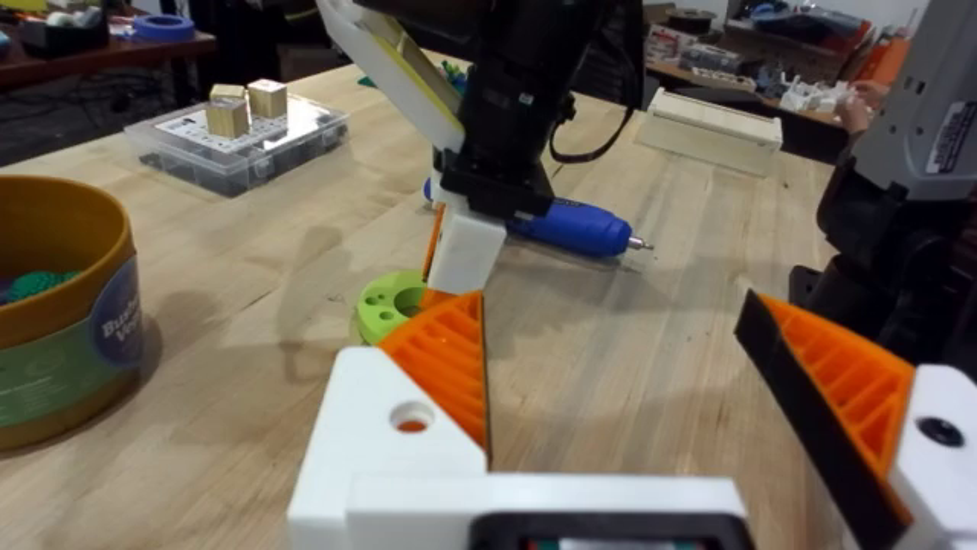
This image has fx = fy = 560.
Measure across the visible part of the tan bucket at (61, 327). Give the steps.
Actual span ≈ 13.9 cm
Opposite edges: (72, 182), (72, 428)
Span in pixels = 428 - 182 = 246 px
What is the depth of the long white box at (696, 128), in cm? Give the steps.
Actual span ≈ 20.0 cm
Opposite edges: (646, 114), (776, 151)
Span in pixels = √((776 - 646)² + (151 - 114)²) = 135 px
Depth = focal length · actual span / span in pixels = 560 · 20.0 / 135 = 83.0 cm
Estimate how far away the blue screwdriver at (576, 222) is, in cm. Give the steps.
Actual span ≈ 4.8 cm
Opposite edges: (568, 251), (583, 203)
Span in pixels = √((583 - 568)² + (251 - 203)²) = 50 px
Depth = focal length · actual span / span in pixels = 560 · 4.8 / 50 = 53.8 cm
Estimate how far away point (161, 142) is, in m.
0.530
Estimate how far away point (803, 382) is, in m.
0.133
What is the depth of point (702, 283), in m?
0.530
